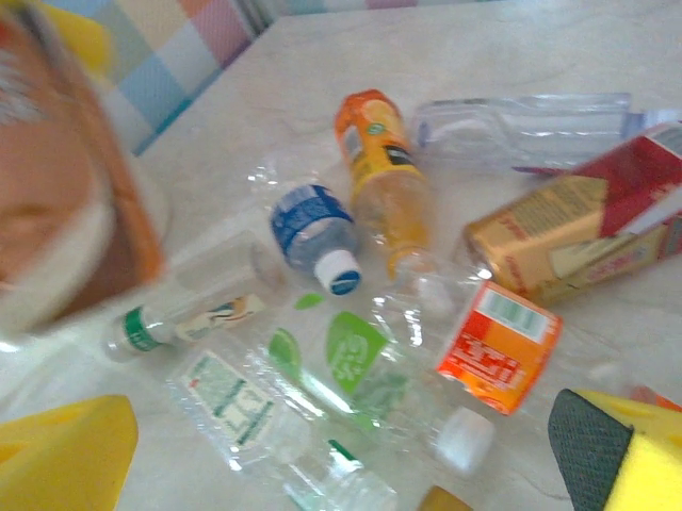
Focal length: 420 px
[request] Which way, left or right, should the robot turn its wrist to bring the orange label at <503, 345> to the middle of the picture?
A. left
B. right
[reply] B
[request] Suppose a sheet of paper hides the photo's right half. Would most of the orange label at <503, 345> be hidden?
A. no
B. yes
[reply] B
[request] Looking through the wrist camera, on which side of the gripper would you find the white label at <240, 407>: right or left?
A. right
B. left
[reply] B
